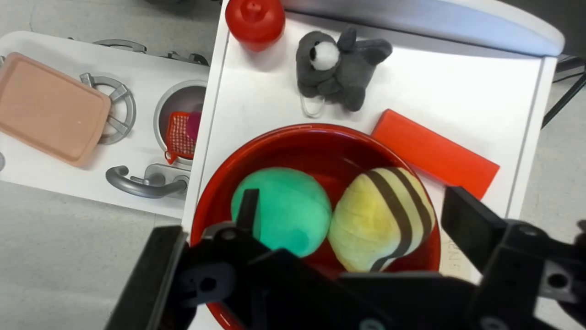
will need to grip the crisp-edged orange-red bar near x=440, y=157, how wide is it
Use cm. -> Probably around 2.9 centimeters.
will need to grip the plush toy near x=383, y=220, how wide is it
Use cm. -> Probably around 6.9 centimeters.
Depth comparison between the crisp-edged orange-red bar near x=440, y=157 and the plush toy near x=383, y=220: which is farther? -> The crisp-edged orange-red bar, by depth.
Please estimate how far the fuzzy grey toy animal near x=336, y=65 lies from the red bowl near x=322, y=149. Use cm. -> It comes to 5.9 centimeters.
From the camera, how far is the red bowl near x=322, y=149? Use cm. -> Depth: 24.1 centimeters.
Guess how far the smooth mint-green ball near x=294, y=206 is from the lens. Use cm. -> Close to 20.7 centimeters.
